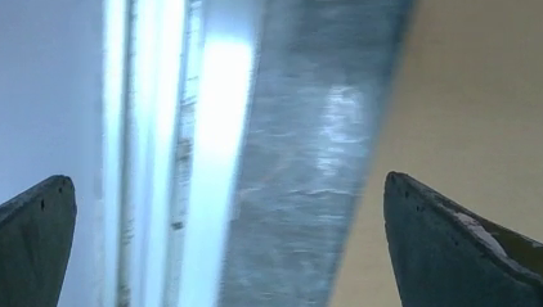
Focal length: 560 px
<question>From where the camera sits, does the spot at pixel column 129, row 117 lie nearer than the spot at pixel column 28, row 10? Yes or no?</question>
<answer>No</answer>
<question>Please tell me the depth of the spot at pixel column 292, row 157 as seen from the camera. Use a full sentence.</question>
<answer>The distance between the lens and the spot at pixel column 292, row 157 is 20.3 centimetres.</answer>
<question>How much distance lies between the spot at pixel column 129, row 117 and the spot at pixel column 399, row 127, point to point? Use a full sentence.</question>
<answer>The 3D distance between the spot at pixel column 129, row 117 and the spot at pixel column 399, row 127 comes to 13.5 centimetres.</answer>
